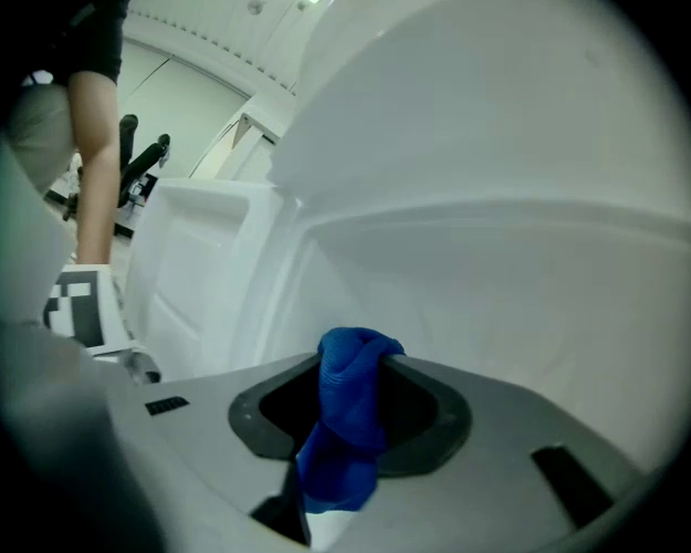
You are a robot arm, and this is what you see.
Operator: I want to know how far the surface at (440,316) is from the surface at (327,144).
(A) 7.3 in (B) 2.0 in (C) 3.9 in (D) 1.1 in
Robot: A
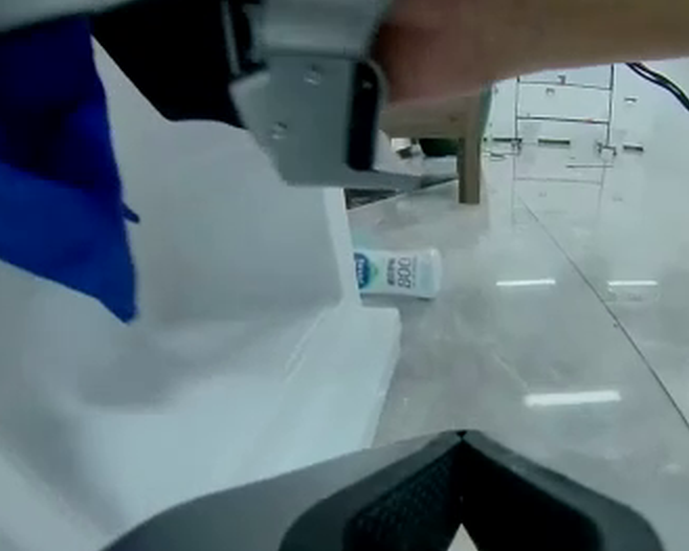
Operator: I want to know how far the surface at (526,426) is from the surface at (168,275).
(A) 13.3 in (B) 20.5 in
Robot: A
